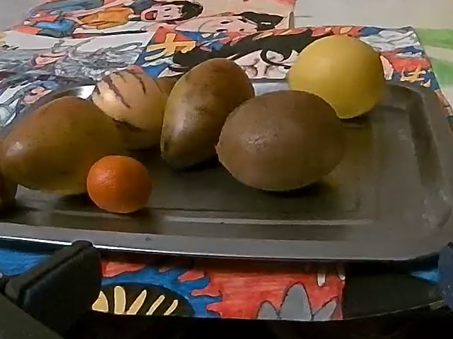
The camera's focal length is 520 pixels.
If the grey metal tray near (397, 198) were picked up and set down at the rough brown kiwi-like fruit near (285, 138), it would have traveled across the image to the left.
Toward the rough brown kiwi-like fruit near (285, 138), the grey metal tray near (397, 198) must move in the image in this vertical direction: up.
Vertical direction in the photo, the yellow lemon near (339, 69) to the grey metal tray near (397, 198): down.
